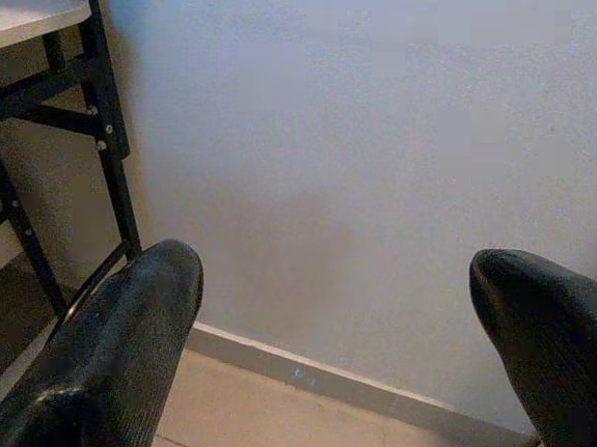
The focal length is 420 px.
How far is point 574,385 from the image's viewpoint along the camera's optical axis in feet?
0.22

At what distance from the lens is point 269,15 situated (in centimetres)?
45.1

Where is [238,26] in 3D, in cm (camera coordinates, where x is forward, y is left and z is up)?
(46.9, 6.7, 22.0)

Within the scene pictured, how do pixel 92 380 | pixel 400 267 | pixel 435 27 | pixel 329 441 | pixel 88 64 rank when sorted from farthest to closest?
pixel 329 441, pixel 400 267, pixel 88 64, pixel 435 27, pixel 92 380

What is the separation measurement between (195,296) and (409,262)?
0.53 meters

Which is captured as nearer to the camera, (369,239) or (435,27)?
(435,27)

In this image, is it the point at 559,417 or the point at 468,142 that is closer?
the point at 559,417

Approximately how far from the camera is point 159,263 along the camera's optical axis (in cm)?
8.5

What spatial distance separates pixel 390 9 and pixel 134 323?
43.1cm

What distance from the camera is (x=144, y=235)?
2.422ft

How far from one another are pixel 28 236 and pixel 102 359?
750 mm

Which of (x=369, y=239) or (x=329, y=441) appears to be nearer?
(x=369, y=239)

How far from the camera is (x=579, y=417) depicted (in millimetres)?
65

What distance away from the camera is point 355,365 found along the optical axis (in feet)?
2.58

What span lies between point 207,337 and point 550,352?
0.86 meters

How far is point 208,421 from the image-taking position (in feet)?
2.68

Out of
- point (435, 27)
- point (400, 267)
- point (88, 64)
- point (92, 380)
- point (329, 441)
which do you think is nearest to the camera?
point (92, 380)

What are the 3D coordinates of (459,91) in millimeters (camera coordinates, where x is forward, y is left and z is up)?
(442, -171, 140)

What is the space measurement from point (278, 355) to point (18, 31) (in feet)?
2.17

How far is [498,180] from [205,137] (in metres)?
0.38

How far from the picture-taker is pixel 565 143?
1.453ft

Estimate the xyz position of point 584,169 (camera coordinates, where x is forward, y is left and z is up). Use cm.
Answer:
(45.2, -31.2, 5.9)

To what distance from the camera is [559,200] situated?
480mm
